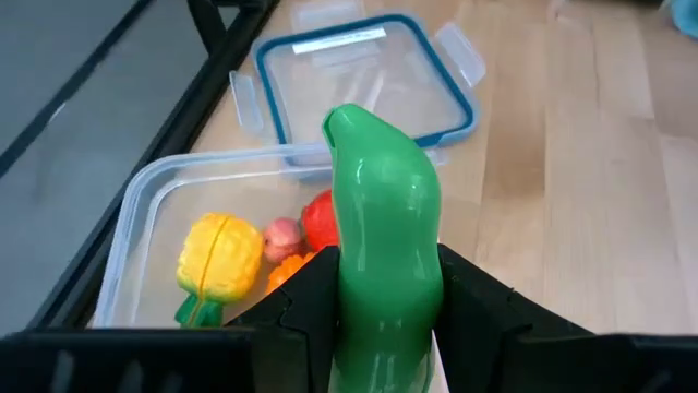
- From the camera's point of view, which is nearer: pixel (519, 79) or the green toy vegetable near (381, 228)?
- The green toy vegetable near (381, 228) is the nearer one.
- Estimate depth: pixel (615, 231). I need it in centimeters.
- Pixel (615, 231) sits about 25.8 cm away.
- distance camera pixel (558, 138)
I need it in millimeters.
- About 300 mm.
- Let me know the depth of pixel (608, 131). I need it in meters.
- I'd estimate 0.302 m.
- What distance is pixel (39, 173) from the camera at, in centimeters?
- Around 132.0 cm.
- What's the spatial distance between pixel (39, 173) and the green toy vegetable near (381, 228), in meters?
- Roughly 1.722 m.
